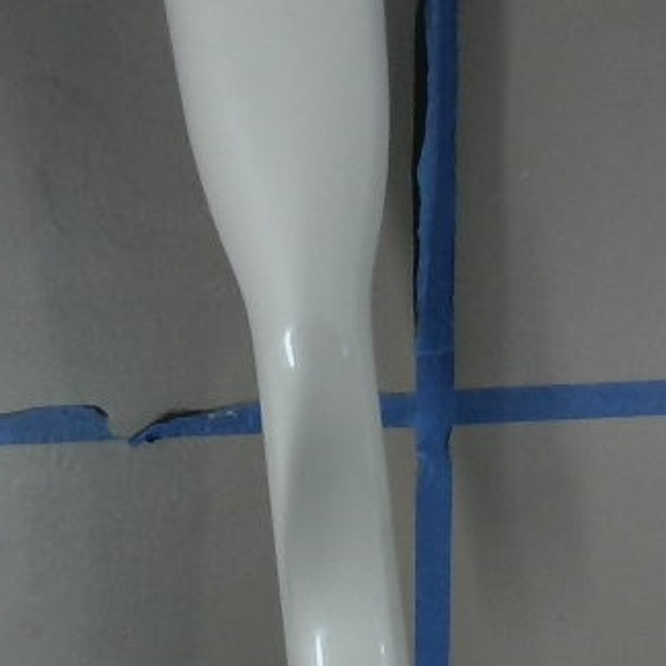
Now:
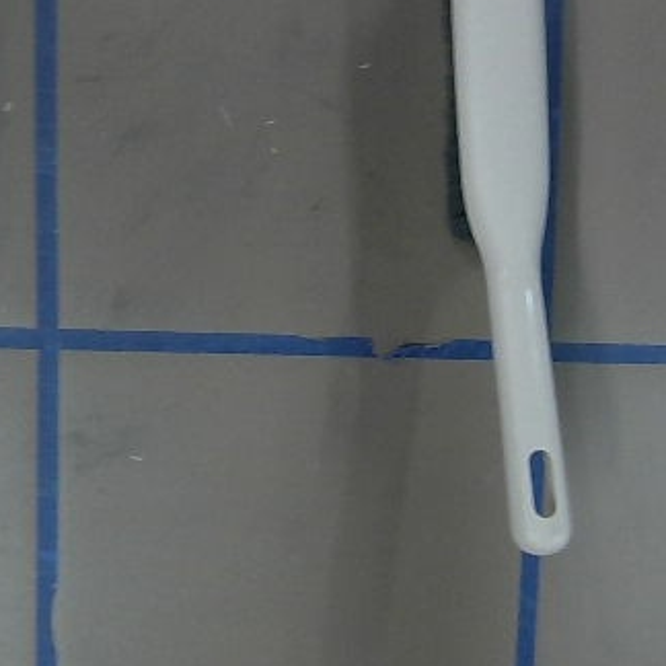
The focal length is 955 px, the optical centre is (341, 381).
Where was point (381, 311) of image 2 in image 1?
[113, 354]
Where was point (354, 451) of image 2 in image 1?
[97, 600]
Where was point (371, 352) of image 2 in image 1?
[103, 432]
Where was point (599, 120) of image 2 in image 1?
out of view
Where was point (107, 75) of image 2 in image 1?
out of view
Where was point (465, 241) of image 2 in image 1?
hidden
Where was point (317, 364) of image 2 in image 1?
[3, 459]
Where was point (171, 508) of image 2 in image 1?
out of view
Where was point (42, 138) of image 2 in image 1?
out of view
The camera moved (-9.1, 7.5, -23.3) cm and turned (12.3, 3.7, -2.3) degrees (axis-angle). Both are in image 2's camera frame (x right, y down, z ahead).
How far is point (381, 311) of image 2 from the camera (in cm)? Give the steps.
In image 1: (113, 354)
Lens distortion: small
Corrected for the turn = (113, 354) rotated by (-12.3, -3.7, 2.3) degrees = (39, 552)
Shift in x = 39 - 381 = -342 px
Pixels from centre = 39 - 341 = -302 px
Depth = (focal length * move right - pixels from centre * move ahead) / shift = (955 * (-9.1) - (-302) * (-23.3)) / (-342) = (-8690.5 - 7036.6) / (-342) = -15727.1 / (-342) = 46.0 cm
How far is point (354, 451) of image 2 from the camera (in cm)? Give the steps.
In image 1: (97, 600)
Lens distortion: small
Corrected for the turn = (97, 600) rotated by (-12.3, -3.7, 2.3) degrees = (-6, 825)
Shift in y = 825 - 451 = 374 px
Pixels from centre = 825 - 381 = 444 px
Depth = (focal length * move down - pixels from centre * move ahead) / shift = (955 * 7.5 - 444 * (-23.3)) / 374 = (7162.5 - (-10345.2)) / 374 = 17507.7 / 374 = 46.8 cm
